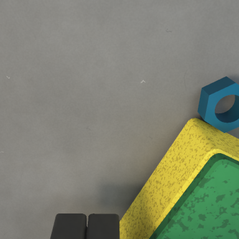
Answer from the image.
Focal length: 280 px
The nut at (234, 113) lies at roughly 0.124 m from the camera.
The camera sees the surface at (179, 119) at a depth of 0.130 m.
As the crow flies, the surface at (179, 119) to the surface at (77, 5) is 0.065 m.
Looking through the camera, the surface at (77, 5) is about 0.109 m away.
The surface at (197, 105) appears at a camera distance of 0.128 m.
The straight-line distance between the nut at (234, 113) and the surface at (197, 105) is 0.016 m.
